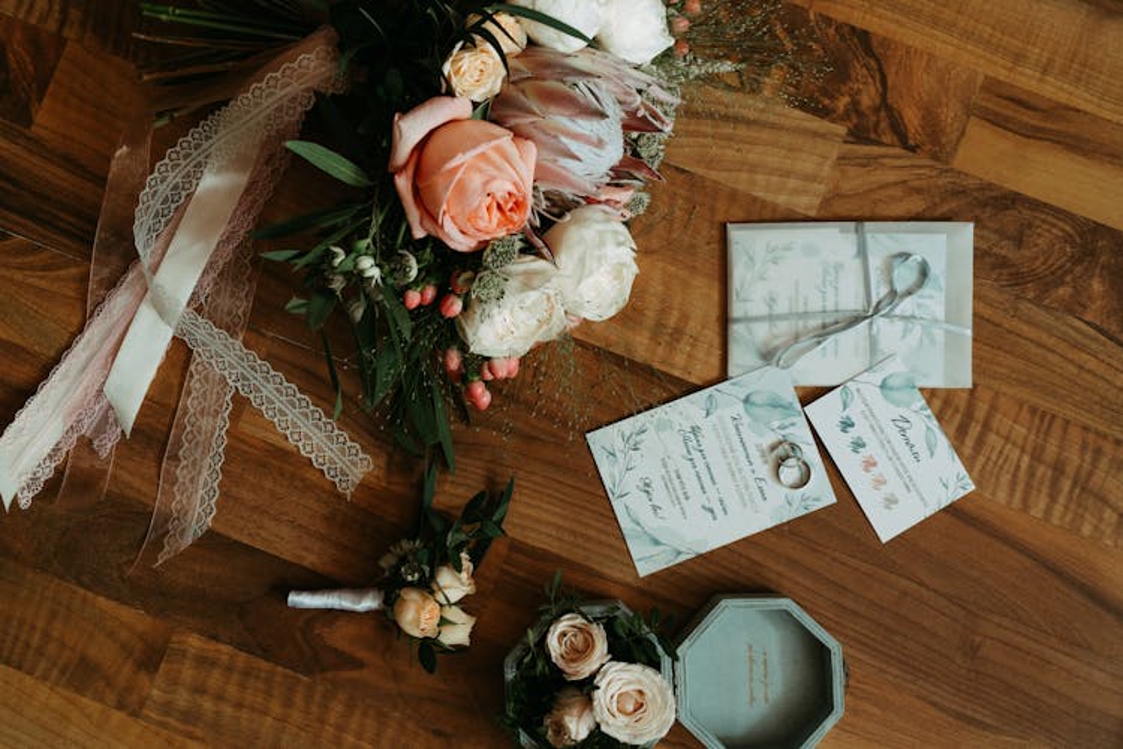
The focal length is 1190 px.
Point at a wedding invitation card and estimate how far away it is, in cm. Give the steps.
Location: (711, 469)
Opposite edges: (613, 505), (810, 430)
Apparent size = √((810 - 613)² + (505 - 430)²) = 211 px
Physical size ≈ 16.2 cm
Depth = focal length × physical size / apparent size = 1190 × 16.2 / 211 = 91.4 cm
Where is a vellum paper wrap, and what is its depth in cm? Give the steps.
Location: (845, 291)
Opposite edges: (731, 291), (971, 306)
Apparent size = √((971 - 731)² + (306 - 291)²) = 240 px
Physical size ≈ 18.3 cm
Depth = focal length × physical size / apparent size = 1190 × 18.3 / 240 = 90.7 cm
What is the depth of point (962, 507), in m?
0.917
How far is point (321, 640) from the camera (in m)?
0.921
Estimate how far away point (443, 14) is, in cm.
75.8
